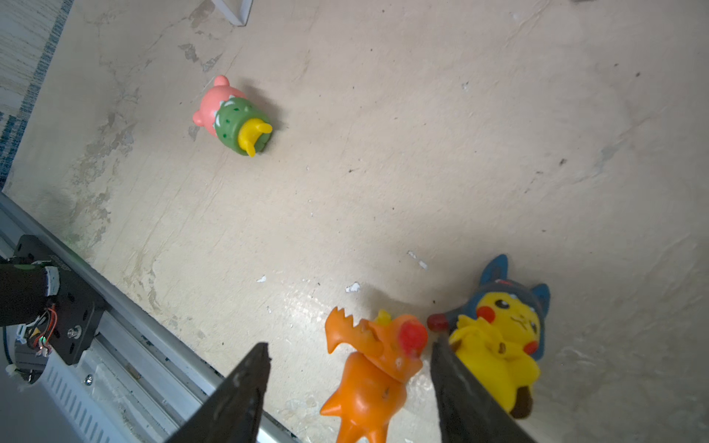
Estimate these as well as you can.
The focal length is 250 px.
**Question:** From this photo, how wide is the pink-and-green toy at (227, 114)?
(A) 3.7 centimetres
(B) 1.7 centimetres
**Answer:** (A)

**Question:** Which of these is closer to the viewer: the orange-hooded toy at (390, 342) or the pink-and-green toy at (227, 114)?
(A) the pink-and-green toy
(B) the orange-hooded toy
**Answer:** (B)

